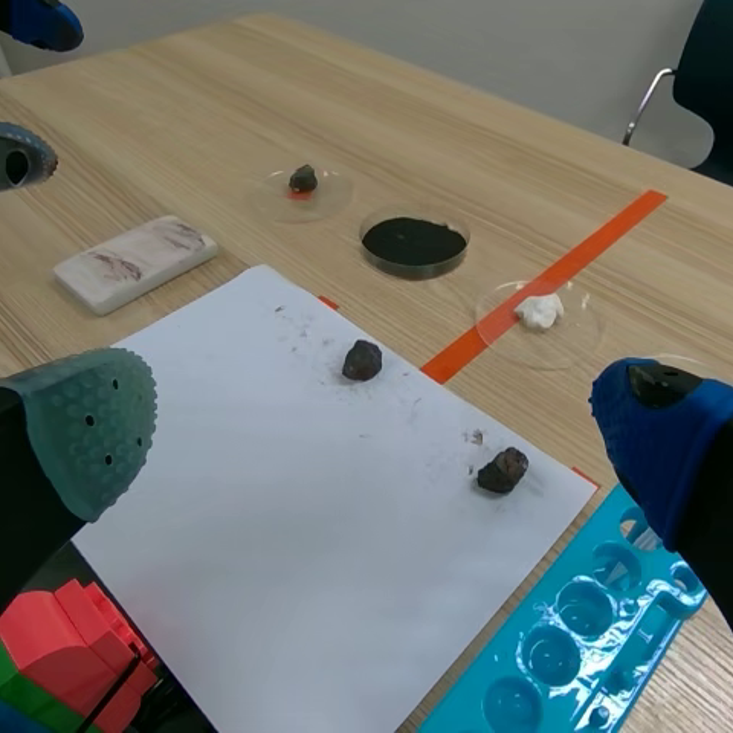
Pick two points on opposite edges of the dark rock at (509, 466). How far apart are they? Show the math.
Actual size ≈ 2.8 cm
Edges: (487, 489), (523, 453)
Size in the image = √((523 − 487)² + (489 − 453)²) = 51 px
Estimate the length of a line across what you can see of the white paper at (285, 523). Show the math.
Actual size ≈ 21.7 cm
Edges: (180, 679), (397, 358)
Size in the image = √((397 − 180)² + (679 − 358)²) = 387 px
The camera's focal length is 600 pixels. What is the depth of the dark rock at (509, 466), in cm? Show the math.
Distance from the camera = focal length × actual size / size in the image = 600 × 2.8 / 51 = 32.9 cm
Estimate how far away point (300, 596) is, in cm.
28.9
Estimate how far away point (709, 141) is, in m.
1.15
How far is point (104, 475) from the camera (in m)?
0.10
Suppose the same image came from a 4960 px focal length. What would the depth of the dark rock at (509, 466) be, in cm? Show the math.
Distance from the camera = focal length × actual size / size in the image = 4960 × 2.8 / 51 = 272.3 cm
